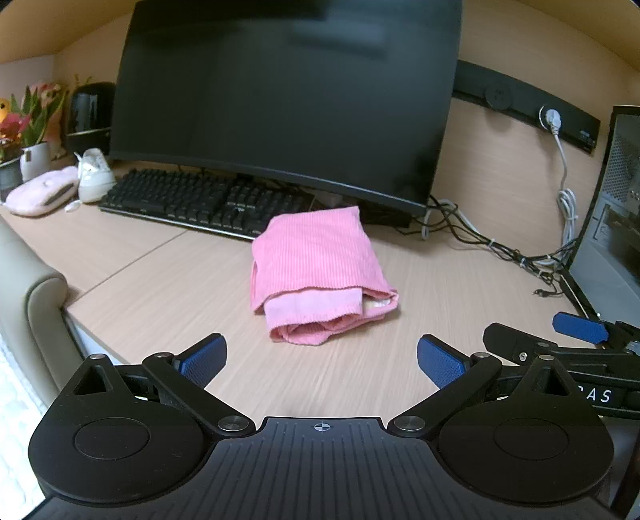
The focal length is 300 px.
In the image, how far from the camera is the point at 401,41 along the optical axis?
342 millimetres

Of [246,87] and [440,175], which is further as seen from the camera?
[440,175]

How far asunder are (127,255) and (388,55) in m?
0.491

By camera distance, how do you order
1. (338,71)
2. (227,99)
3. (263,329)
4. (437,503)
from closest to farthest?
(437,503), (263,329), (338,71), (227,99)

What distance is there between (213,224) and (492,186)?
1.799ft

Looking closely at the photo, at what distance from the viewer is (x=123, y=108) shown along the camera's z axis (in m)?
0.512

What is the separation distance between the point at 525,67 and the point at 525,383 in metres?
0.657

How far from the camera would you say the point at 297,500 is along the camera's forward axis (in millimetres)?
40

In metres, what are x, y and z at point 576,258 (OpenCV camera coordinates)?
(0.518, -0.021, 0.455)

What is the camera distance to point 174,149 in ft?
1.687

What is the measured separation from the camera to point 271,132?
45.3cm

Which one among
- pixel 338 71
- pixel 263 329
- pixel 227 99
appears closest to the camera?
pixel 263 329

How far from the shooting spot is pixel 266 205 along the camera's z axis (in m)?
0.492

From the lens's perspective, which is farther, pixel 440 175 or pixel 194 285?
pixel 440 175

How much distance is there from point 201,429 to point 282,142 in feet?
1.519

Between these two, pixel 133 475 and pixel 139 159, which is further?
pixel 139 159

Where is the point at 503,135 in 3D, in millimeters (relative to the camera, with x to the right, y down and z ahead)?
(370, -271, 493)

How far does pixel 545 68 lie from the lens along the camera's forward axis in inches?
15.17

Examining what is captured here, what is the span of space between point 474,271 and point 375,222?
0.217 m

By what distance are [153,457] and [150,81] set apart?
0.690m

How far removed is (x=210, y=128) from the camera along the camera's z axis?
478mm

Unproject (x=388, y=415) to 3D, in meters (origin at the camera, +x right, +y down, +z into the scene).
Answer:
(0.058, 0.130, 0.241)

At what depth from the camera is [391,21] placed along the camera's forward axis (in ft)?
1.089
